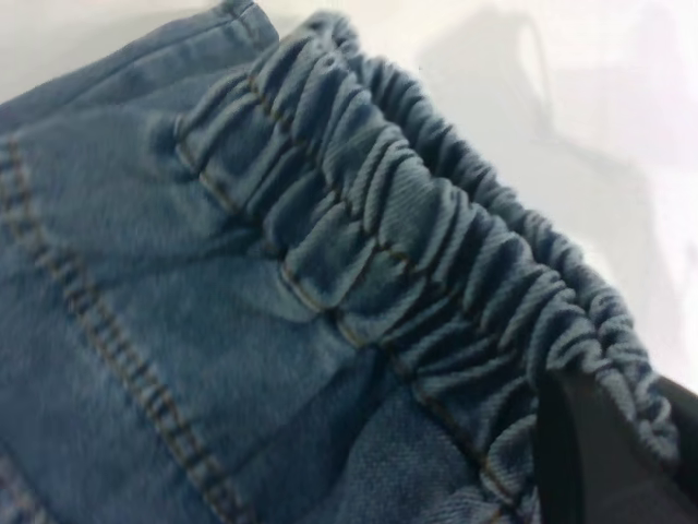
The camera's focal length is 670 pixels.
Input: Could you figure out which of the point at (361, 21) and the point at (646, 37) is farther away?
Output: point at (646, 37)
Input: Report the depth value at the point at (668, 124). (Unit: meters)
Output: 0.546
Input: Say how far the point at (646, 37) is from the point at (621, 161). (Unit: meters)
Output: 0.128
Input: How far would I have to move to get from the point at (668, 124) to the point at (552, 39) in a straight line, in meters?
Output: 0.139
